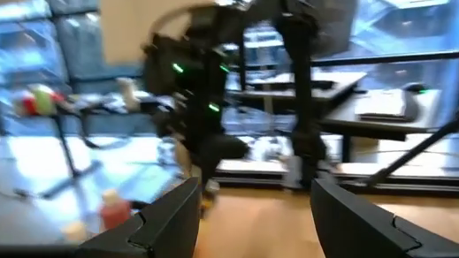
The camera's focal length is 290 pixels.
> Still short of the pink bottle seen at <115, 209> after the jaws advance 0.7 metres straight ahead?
no
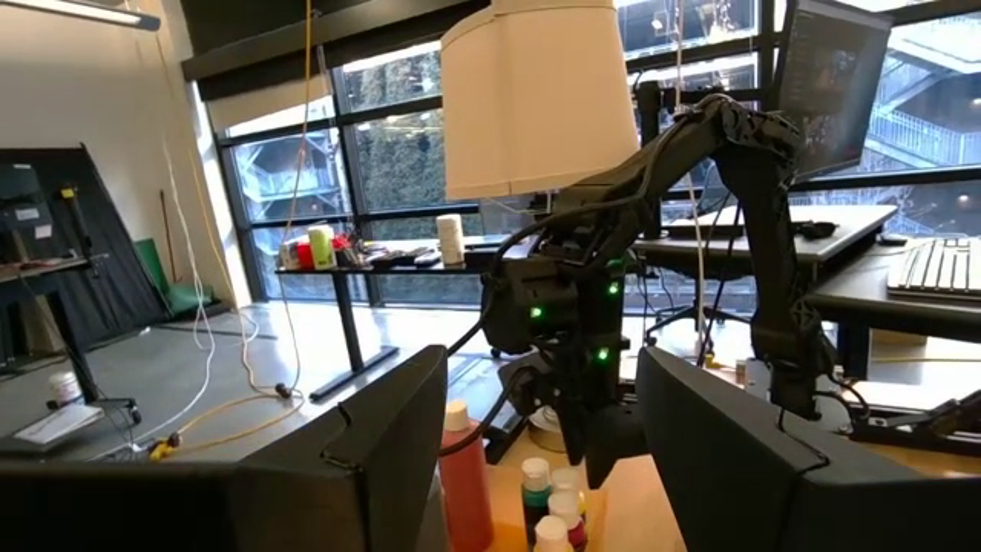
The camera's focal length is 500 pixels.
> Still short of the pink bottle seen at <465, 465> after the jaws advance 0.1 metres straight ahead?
yes
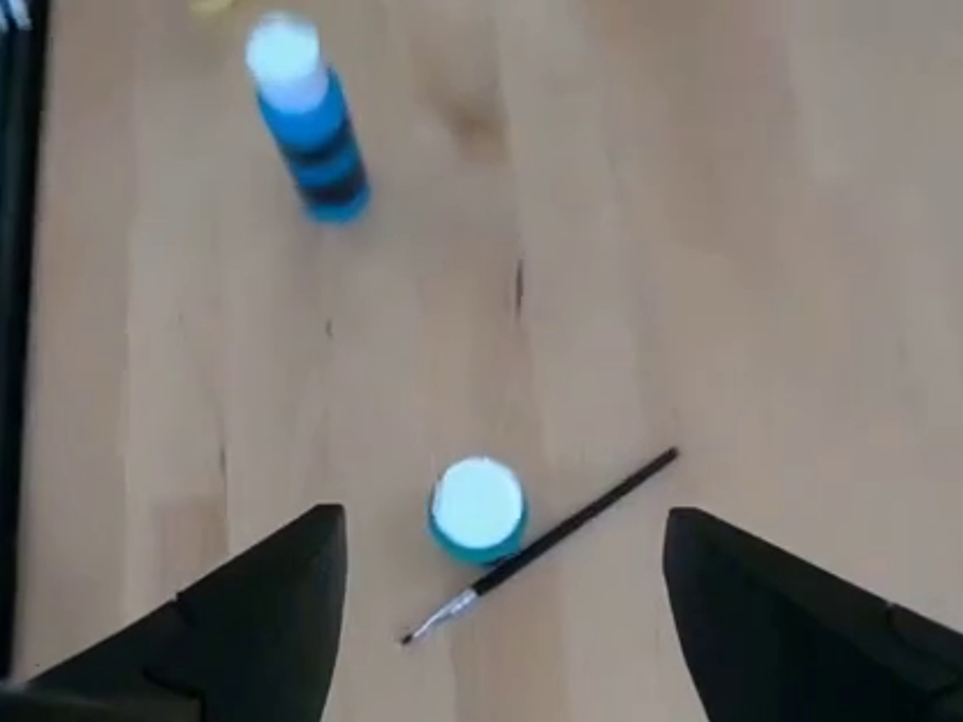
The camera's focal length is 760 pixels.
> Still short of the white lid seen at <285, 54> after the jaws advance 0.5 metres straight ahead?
no
